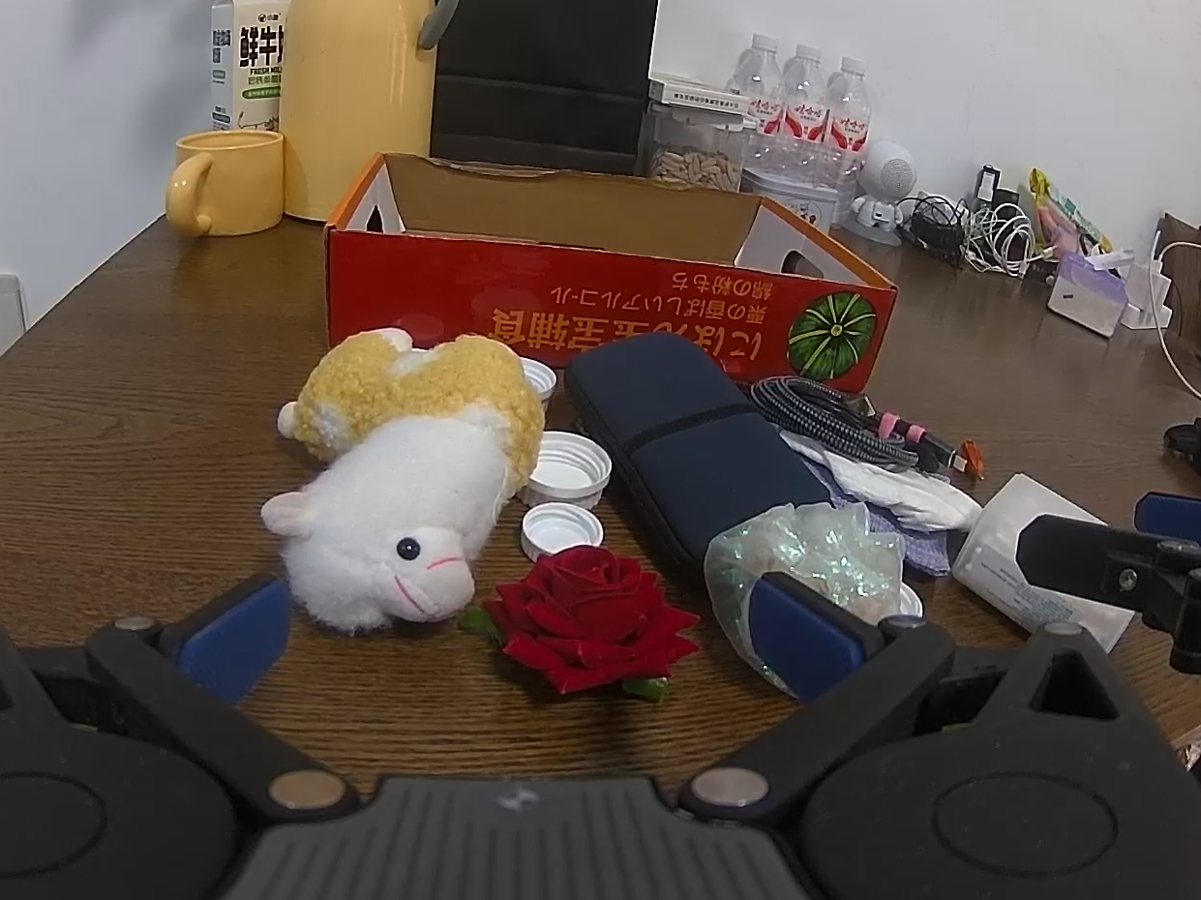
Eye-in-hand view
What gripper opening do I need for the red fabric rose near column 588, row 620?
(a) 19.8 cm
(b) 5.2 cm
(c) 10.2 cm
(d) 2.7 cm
(b)
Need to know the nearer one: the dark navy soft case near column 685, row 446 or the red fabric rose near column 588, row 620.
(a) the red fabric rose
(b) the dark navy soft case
(a)
